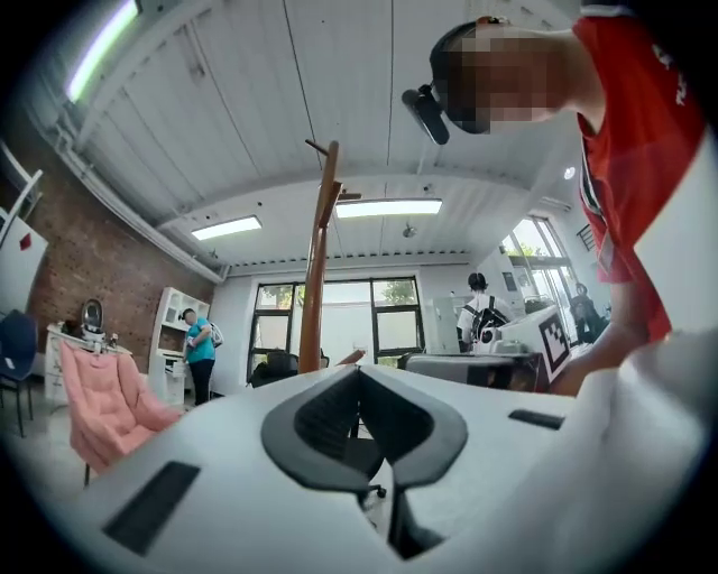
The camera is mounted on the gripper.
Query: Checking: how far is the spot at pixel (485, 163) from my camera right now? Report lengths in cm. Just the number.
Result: 151.7
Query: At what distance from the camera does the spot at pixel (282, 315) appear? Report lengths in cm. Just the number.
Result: 341.2
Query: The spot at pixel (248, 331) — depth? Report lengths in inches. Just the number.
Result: 124.0
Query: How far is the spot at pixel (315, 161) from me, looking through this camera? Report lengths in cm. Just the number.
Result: 159.1
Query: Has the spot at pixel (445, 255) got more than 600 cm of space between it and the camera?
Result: No.
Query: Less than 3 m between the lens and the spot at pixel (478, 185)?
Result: Yes.
